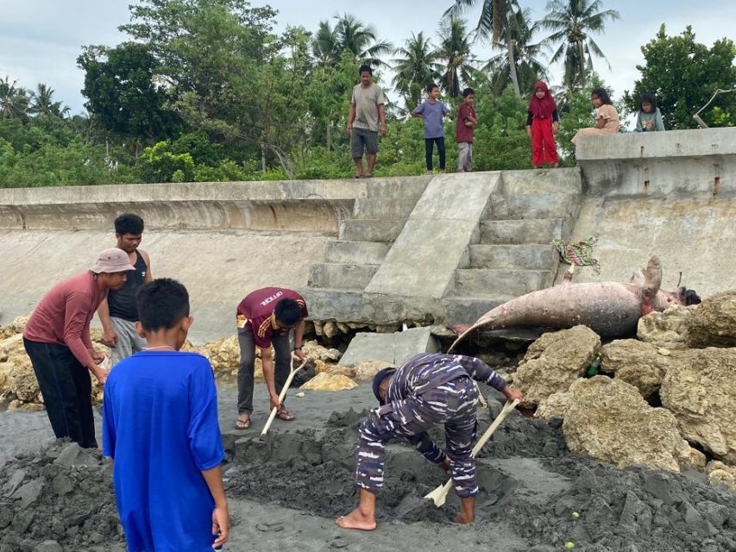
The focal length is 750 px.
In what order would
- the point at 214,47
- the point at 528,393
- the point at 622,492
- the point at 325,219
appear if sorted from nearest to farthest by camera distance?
1. the point at 622,492
2. the point at 528,393
3. the point at 325,219
4. the point at 214,47

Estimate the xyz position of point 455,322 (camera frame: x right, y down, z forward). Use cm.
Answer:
(82, 43, 706)

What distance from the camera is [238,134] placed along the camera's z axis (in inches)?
926

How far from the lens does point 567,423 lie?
4589 mm

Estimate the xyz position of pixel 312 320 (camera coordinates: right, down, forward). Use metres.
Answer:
(-0.58, 0.47, 7.94)

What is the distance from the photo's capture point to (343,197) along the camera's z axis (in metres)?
9.41

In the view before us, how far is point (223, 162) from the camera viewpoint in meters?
20.4

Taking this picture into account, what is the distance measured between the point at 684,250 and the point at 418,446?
4.52 m

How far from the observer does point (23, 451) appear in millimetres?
5078

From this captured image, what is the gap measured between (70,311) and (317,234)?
5595 mm

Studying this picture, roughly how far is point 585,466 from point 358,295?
3799mm

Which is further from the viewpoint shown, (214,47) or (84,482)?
(214,47)

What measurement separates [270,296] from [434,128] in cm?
508

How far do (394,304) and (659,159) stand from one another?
10.4ft

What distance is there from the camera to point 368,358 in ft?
23.2

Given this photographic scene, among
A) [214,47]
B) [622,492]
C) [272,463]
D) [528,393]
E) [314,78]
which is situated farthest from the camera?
[214,47]

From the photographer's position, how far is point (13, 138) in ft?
95.7

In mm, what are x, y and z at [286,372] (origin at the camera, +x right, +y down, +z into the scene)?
(-620, 729, 5715)

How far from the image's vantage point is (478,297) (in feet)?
23.6

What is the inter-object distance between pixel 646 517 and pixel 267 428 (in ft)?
8.46

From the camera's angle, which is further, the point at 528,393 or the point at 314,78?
the point at 314,78

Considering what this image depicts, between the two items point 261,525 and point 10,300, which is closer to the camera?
point 261,525

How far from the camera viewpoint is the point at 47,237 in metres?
12.2
